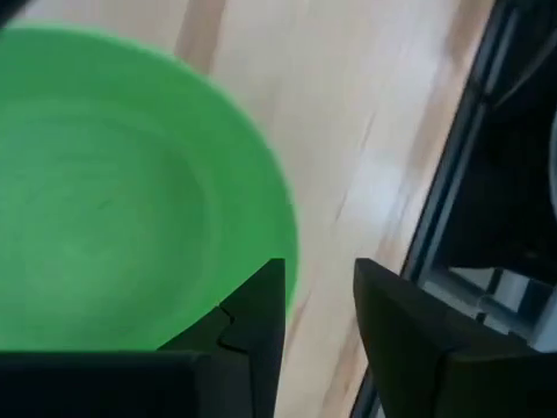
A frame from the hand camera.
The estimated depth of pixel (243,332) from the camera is 64 millimeters.
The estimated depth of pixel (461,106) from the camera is 196 millimeters.
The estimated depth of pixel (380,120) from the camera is 177 millimeters.
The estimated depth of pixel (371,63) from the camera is 168 millimeters.
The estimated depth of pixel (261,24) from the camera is 144 millimeters.
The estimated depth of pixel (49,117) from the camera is 119 millimeters.
